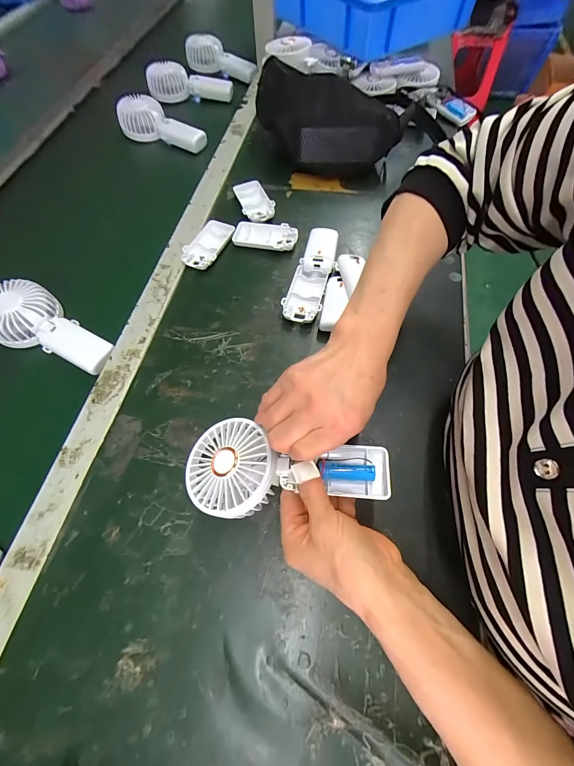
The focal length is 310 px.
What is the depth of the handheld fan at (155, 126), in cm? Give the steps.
Edge pixels: (117, 101), (197, 154)
Real size ~ 18.8 cm
Size in the image = sqrt((197 - 117)**2 + (154 - 101)**2) = 96 px
Depth = focal length * real size / size in the image = 310 * 18.8 / 96 = 60.7 cm
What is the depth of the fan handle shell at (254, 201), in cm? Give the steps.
Edge pixels: (247, 182), (264, 222)
Real size ~ 7.2 cm
Size in the image = sqrt((264 - 247)**2 + (222 - 182)**2) = 43 px
Depth = focal length * real size / size in the image = 310 * 7.2 / 43 = 51.9 cm
